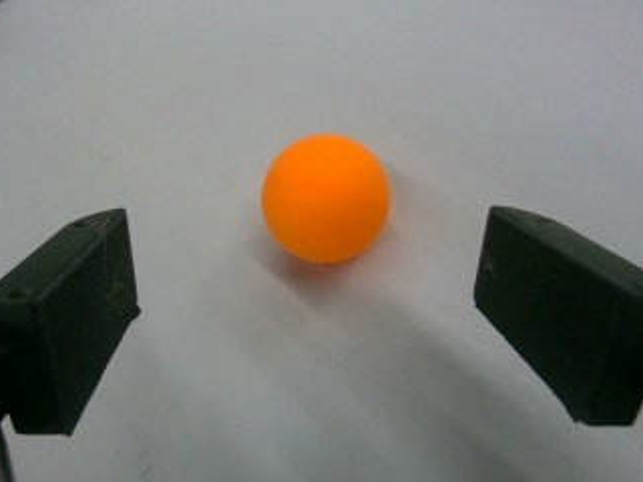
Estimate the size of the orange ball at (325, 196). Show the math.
Real size ≈ 3.8 cm
Endpoints: (325, 135), (325, 262)
Size in the image = 262 - 135 = 127 px
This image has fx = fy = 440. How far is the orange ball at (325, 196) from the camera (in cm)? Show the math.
Distance from the camera = focal length × real size / size in the image = 440 × 3.8 / 127 = 13.2 cm
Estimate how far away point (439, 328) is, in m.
0.128
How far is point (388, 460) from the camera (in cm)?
11.4
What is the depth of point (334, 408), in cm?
12.4
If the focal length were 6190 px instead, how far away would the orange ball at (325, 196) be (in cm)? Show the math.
Distance from the camera = focal length × real size / size in the image = 6190 × 3.8 / 127 = 185.2 cm
